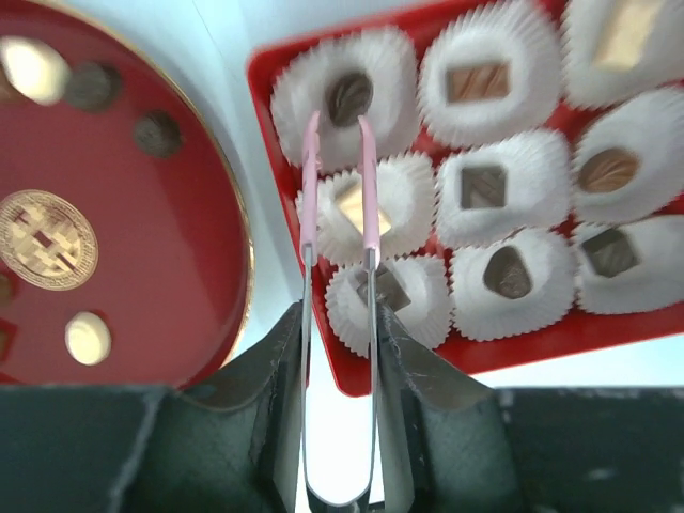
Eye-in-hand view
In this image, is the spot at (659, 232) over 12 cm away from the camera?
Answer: yes
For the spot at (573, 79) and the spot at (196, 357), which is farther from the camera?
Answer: spot at (196, 357)
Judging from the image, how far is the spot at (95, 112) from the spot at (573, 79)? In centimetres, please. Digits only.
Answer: 28.9
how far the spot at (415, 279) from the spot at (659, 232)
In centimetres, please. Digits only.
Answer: 15.5
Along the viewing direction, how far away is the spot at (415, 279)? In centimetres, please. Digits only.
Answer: 27.3
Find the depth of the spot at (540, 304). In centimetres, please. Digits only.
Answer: 27.7
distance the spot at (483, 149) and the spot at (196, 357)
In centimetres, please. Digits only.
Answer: 24.7
